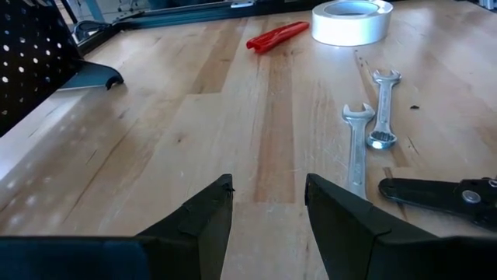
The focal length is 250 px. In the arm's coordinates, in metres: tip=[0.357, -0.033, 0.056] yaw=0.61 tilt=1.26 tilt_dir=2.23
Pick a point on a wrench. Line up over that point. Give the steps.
Wrench: pixel (358, 119)
Spot straight below the gripper: (281, 258)
Gap right in the picture ~ 0.084 m
Gap up in the picture ~ 0.124 m
Picture right, in the arm's axes = (cos(yaw), sin(yaw)) = (cos(0.61), sin(0.61)) = (0.820, 0.573)
Picture up, in the arm's axes = (-sin(yaw), cos(yaw)) = (-0.573, 0.820)
Move = gap right * picture right + gap up * picture up = 0.084 * (0.820, 0.573) + 0.124 * (-0.573, 0.820) = (-0.002, 0.150) m
Goal = tip + move = (0.357, -0.033) + (-0.002, 0.150) = (0.355, 0.117) m
Distance to move = sqrt((-0.002)**2 + 0.150**2) = 0.150 m
Lined up before moving (within 0.02 m)? 0.150 >= 0.02, so no
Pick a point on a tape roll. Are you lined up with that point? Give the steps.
Tape roll: pixel (351, 22)
Spot straight below the gripper: (281, 258)
Gap right in the picture ~ 0.128 m
Gap up in the picture ~ 0.302 m
Picture right, in the arm's axes = (cos(yaw), sin(yaw)) = (cos(0.61), sin(0.61)) = (0.820, 0.573)
Picture up, in the arm's axes = (-sin(yaw), cos(yaw)) = (-0.573, 0.820)
Move = gap right * picture right + gap up * picture up = 0.128 * (0.820, 0.573) + 0.302 * (-0.573, 0.820) = (-0.068, 0.321) m
Goal = tip + move = (0.357, -0.033) + (-0.068, 0.321) = (0.289, 0.288) m
Distance to move = sqrt((-0.068)**2 + 0.321**2) = 0.328 m
Lined up (within 0.02 m)? 0.328 >= 0.02, so no
